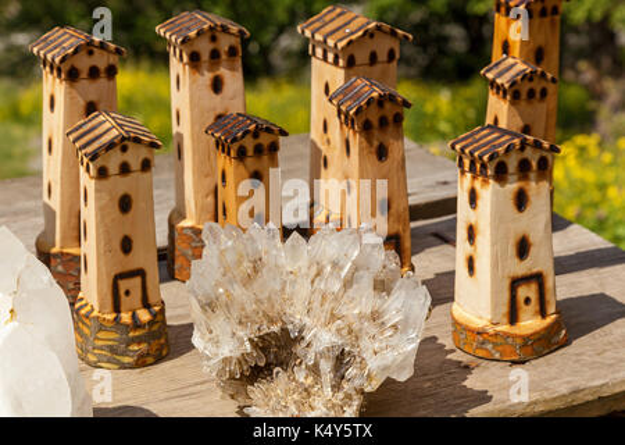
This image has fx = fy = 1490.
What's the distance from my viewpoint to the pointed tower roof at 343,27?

85.6 cm.

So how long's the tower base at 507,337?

5.9 cm.

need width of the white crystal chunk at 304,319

11.4 cm.

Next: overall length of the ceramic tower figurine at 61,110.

15.3 cm.

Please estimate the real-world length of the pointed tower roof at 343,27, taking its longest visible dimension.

6.5 cm.

